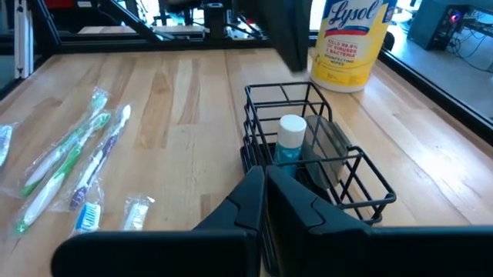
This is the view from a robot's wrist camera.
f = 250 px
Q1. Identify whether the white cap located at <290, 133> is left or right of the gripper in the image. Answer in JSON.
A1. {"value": "right"}

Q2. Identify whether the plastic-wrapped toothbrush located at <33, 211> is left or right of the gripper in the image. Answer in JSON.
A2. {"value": "left"}

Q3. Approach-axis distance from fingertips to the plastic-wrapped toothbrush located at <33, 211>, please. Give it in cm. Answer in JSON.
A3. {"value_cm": 11.1}

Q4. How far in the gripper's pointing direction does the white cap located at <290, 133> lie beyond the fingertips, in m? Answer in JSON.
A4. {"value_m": 0.099}

